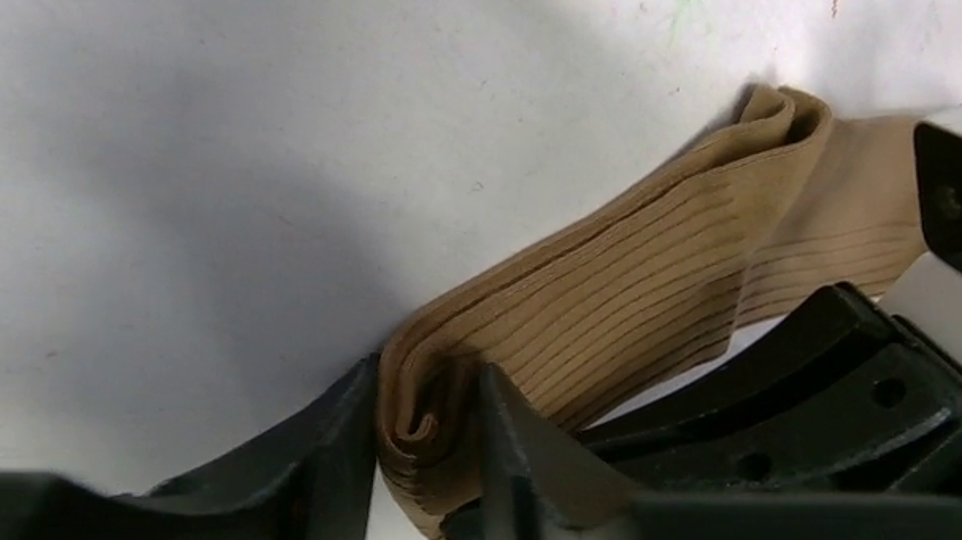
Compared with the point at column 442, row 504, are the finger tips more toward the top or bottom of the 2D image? top
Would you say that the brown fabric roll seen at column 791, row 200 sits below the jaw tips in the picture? no
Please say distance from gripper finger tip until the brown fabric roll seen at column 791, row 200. 0.127 m
